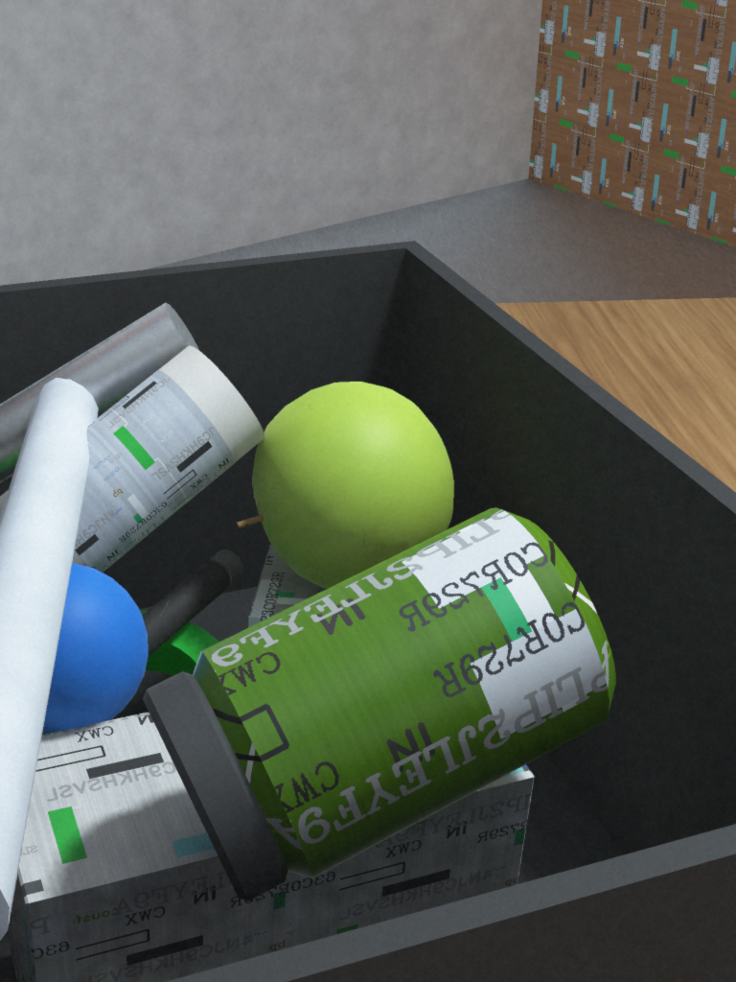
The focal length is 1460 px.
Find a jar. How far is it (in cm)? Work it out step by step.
Position in the image: (385, 699)
Endpoints: (190, 798), (589, 598)
Span in pixels = √((589 − 190)² + (798 − 598)²) = 446 px
Physical span ≈ 11.8 cm
Distance = focal length × physical span / span in pixels = 1460 × 11.8 / 446 = 38.6 cm
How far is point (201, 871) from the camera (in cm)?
42.5
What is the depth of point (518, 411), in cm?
58.7
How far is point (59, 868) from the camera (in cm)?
41.7
